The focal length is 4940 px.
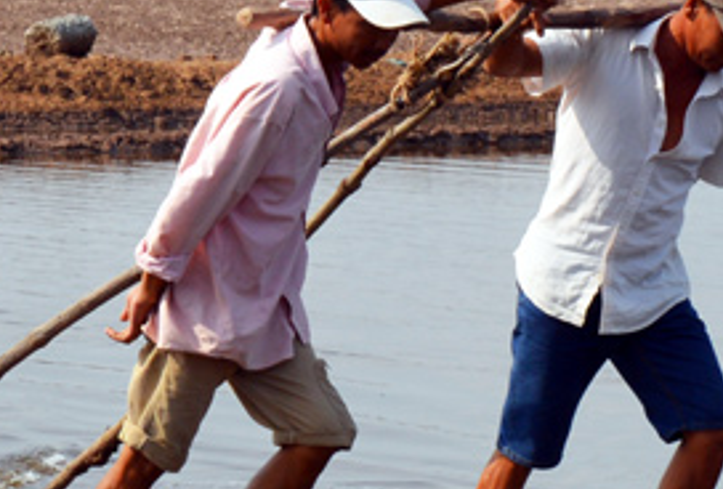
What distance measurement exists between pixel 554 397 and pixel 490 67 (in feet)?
2.74

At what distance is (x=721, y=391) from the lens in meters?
10.8

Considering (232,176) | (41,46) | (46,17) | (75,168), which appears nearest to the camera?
(232,176)

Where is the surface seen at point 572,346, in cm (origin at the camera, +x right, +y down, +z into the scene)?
(46, 22, 1065)

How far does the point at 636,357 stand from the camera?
10.8 meters

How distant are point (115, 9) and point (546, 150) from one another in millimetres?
15801

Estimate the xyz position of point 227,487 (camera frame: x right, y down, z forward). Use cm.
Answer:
(-37, 67, 1365)

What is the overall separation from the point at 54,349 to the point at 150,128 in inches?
483

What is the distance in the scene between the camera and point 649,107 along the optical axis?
33.9 ft

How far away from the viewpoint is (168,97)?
3122 cm

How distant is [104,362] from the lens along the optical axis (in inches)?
661

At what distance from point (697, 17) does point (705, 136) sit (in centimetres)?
32

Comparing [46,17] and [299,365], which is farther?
[46,17]

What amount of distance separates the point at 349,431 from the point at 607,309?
688 mm

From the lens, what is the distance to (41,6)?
148 ft

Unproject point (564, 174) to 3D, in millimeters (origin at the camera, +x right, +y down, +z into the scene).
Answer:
(433, -150, 10508)

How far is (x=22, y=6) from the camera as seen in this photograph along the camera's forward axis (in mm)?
44974

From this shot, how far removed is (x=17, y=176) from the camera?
25381 mm

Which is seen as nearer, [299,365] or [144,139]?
[299,365]

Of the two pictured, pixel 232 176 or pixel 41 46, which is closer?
pixel 232 176

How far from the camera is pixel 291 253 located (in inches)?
384

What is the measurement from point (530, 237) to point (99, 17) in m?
33.5

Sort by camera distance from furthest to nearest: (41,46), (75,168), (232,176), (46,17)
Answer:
(46,17) → (41,46) → (75,168) → (232,176)
